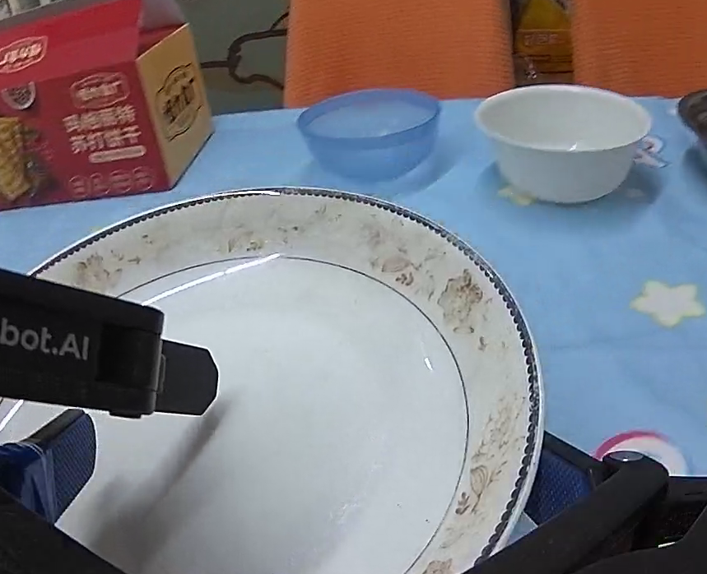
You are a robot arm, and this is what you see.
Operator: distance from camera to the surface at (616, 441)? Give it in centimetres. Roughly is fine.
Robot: Around 23 cm.
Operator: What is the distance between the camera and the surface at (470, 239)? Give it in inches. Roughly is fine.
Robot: Around 14 in.
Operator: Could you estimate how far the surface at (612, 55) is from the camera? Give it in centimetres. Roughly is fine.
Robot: Around 88 cm.
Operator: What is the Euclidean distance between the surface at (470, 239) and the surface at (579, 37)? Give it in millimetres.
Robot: Around 707 mm.
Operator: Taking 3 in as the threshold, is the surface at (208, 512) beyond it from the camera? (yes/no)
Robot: Yes.
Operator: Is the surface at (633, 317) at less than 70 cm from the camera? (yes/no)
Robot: Yes.
